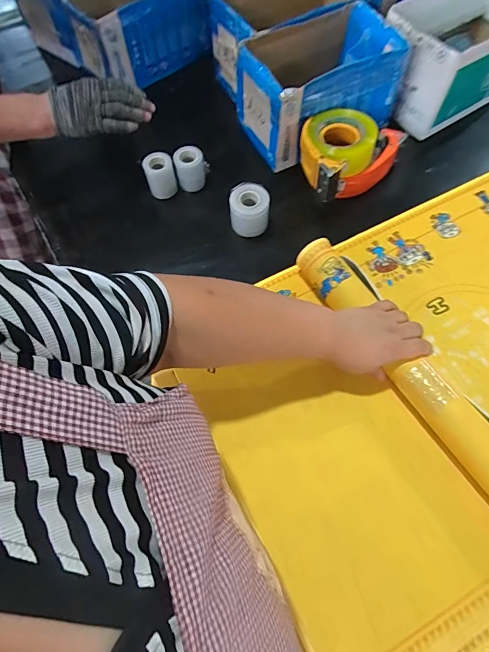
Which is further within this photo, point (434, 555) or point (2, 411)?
point (434, 555)

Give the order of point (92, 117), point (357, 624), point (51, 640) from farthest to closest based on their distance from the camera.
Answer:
point (92, 117), point (357, 624), point (51, 640)

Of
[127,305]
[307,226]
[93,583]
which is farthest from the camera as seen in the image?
[307,226]

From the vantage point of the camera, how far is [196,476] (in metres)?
0.28

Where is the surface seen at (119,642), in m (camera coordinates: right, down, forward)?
(-0.062, 0.156, 0.185)

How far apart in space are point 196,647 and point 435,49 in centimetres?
85.4

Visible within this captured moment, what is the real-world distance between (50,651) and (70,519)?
2.02 inches

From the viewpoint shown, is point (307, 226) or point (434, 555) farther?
point (307, 226)

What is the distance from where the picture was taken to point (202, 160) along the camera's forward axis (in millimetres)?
680

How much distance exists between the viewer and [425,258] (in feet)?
2.02

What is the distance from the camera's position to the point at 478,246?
0.62 metres

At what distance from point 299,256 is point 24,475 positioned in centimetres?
46.6

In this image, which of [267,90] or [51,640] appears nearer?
[51,640]

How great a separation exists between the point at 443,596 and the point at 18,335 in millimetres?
517

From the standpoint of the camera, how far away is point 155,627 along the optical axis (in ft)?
0.67

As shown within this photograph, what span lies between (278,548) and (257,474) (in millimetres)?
88

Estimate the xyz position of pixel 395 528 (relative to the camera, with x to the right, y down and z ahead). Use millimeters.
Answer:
(189, 253, 467)

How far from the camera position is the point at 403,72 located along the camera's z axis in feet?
2.24

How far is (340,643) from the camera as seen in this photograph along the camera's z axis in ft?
1.35

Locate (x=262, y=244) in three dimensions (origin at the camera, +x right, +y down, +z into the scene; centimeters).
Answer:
(3.2, -14.7, 67.5)

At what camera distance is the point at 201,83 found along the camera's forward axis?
823 mm

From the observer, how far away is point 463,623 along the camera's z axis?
0.42 metres

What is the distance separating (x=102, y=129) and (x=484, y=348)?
68.3cm
